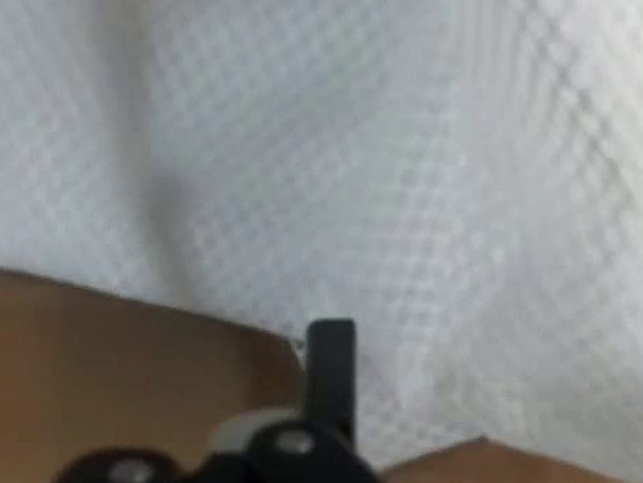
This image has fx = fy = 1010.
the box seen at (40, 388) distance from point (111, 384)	1 in
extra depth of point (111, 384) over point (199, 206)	2 in
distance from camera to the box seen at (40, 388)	14 in
